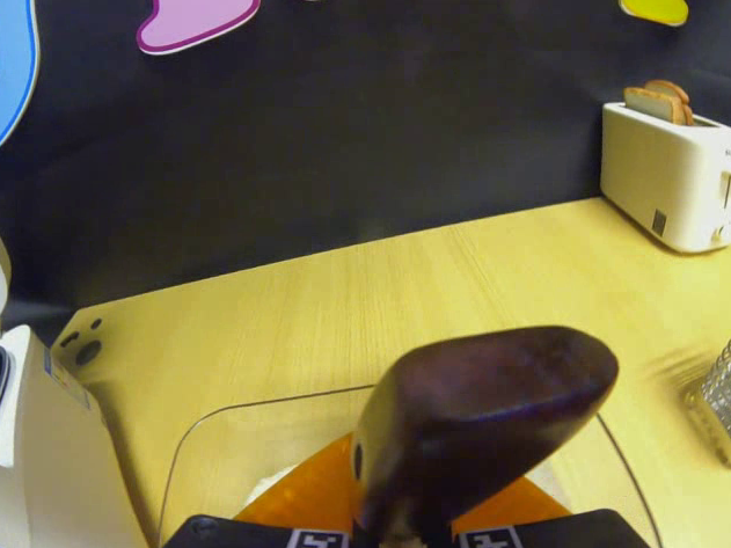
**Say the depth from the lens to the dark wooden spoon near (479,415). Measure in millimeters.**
Approximately 45 millimeters.

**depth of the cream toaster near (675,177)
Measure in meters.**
Roughly 0.283 meters from the viewpoint.

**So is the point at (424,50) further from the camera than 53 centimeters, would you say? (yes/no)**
No.

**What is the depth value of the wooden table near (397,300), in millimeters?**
Close to 391 millimeters.

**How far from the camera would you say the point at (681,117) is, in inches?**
Around 10.8 inches.

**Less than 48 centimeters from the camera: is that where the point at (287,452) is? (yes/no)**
Yes.

